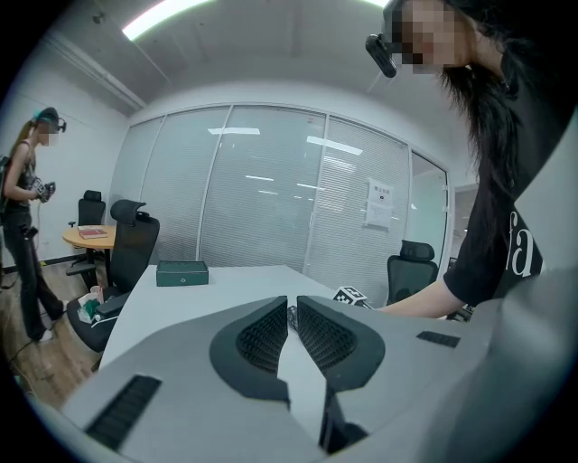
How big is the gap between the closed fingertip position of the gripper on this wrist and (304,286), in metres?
0.738

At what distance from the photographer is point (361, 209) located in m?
1.229

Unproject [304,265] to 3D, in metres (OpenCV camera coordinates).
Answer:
(0.137, 0.317, 1.229)

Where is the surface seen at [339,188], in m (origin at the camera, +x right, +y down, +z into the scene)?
(0.464, -0.401, 1.216)

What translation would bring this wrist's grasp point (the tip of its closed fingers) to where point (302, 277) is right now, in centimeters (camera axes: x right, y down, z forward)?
(7.9, 27.5, 82.7)

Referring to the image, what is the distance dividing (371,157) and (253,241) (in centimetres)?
147.4

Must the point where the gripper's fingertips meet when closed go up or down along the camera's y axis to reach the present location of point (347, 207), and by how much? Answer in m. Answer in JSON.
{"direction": "up", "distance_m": 0.276}

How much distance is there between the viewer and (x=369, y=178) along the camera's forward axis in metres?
1.216

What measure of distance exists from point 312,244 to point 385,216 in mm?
817

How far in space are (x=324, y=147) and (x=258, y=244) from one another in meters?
1.127

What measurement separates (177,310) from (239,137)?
147.0 cm

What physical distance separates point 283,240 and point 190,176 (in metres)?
1.163

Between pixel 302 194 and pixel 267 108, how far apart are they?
3.391 feet

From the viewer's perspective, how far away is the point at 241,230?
3.989ft

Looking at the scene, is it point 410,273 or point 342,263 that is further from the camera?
point 342,263

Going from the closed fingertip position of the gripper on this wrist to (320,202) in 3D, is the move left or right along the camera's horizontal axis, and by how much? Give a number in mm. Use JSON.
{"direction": "right", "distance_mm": 269}

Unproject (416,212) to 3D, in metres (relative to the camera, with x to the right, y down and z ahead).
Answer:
(1.509, -0.225, 1.270)

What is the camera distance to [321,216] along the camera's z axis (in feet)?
4.019

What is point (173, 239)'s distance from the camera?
118.9cm

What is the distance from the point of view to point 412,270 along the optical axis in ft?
2.908

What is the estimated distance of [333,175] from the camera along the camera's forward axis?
120.9 cm

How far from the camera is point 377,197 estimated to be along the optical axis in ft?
4.021

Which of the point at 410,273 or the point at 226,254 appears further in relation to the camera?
the point at 226,254

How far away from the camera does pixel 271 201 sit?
1.210 meters
